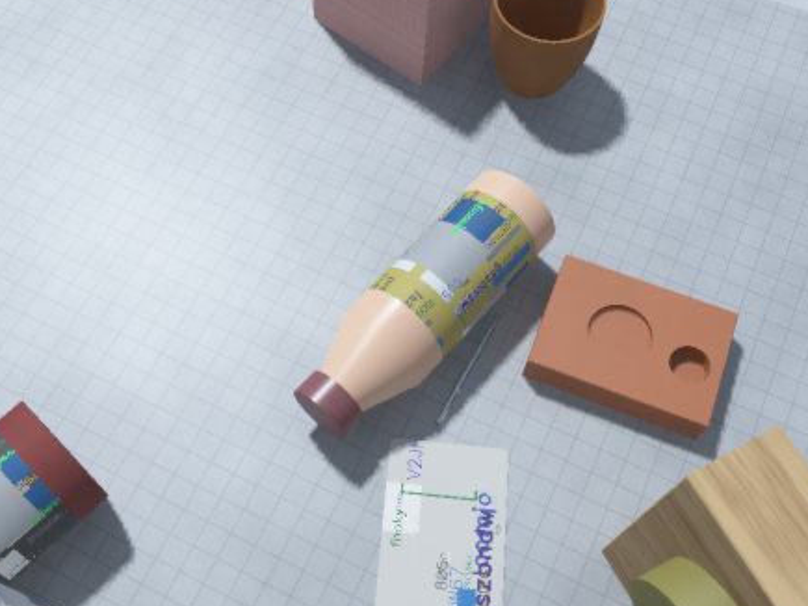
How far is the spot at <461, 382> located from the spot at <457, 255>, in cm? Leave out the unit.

6

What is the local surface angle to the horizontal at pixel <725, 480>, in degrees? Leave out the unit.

0

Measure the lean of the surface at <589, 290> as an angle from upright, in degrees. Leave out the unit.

90

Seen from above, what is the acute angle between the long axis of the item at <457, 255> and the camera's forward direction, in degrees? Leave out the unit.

36

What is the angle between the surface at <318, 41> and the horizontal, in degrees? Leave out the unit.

0

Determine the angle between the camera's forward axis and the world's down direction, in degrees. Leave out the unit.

26

